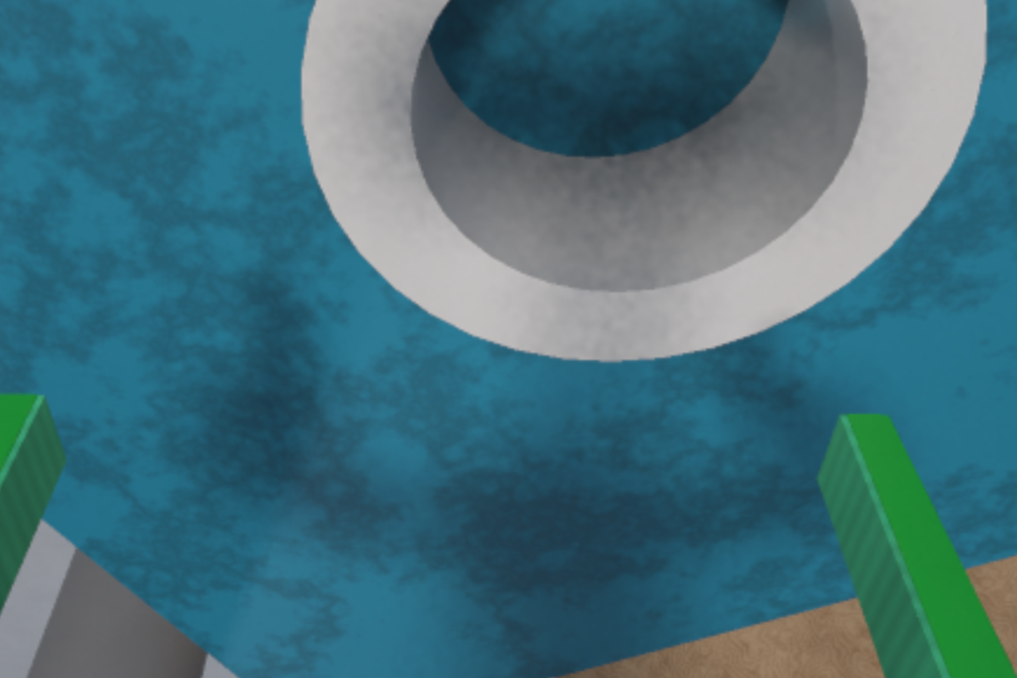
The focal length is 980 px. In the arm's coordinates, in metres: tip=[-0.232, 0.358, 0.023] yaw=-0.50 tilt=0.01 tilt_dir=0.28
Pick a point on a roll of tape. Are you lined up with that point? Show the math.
Roll of tape: at (711, 190)
Where the gripper would land: (453, 86)
Offset right in the image ≈ 0.053 m
Offset up in the image ≈ -0.010 m
Image right, in the arm's axes = (cos(yaw), sin(yaw)) = (cos(-0.50), sin(-0.50)) = (0.878, -0.479)
Image up, in the arm's axes = (-sin(yaw), cos(yaw)) = (0.479, 0.878)
Move = offset right * image right + offset up * image up = 0.053 * (0.878, -0.479) + (-0.010) * (0.479, 0.878) = (0.042, -0.034) m
New position = tip + move = (-0.232, 0.358) + (0.042, -0.034) = (-0.190, 0.324) m
Length of the move = sqrt(0.042^2 + (-0.034)^2) = 0.054 m
Lined up (within 0.02 m)? 0.054 >= 0.02, so no
